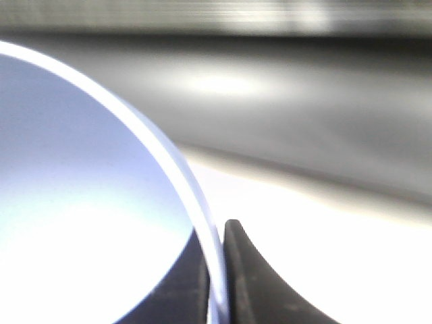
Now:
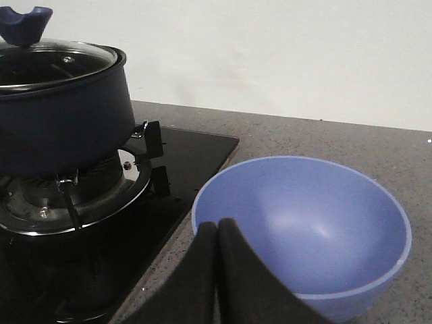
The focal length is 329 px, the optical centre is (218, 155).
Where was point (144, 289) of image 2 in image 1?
out of view
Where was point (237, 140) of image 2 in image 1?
out of view
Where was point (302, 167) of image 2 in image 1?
out of view
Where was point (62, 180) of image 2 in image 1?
out of view
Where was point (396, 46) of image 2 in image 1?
out of view
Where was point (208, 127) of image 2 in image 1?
out of view
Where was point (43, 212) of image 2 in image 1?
out of view
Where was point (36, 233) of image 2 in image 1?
out of view
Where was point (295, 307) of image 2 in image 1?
on the gripper
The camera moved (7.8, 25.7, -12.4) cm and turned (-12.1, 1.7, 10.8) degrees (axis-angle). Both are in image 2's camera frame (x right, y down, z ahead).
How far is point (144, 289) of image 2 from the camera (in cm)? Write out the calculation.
Match in image 1: out of view, so can't triangulate
Depth: about 27.3 cm
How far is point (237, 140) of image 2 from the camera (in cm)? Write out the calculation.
Match in image 1: out of view, so can't triangulate
Depth: about 47.7 cm
